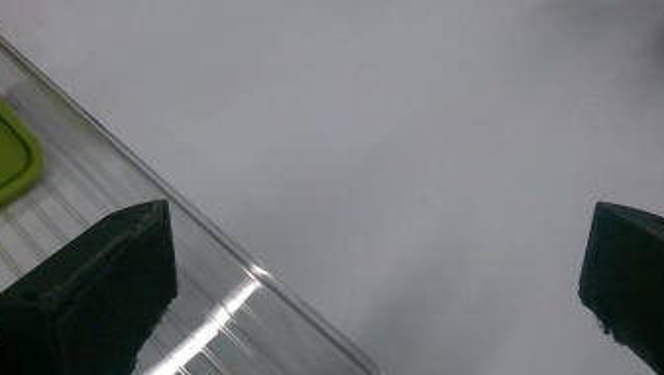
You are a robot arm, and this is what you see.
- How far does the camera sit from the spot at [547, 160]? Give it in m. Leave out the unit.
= 0.23
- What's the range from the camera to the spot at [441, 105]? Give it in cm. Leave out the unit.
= 25
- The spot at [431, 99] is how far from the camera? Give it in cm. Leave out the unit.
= 25
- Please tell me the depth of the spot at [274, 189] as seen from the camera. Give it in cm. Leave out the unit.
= 21
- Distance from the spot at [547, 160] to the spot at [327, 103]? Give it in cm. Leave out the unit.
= 12
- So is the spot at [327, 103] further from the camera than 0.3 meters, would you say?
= Nope
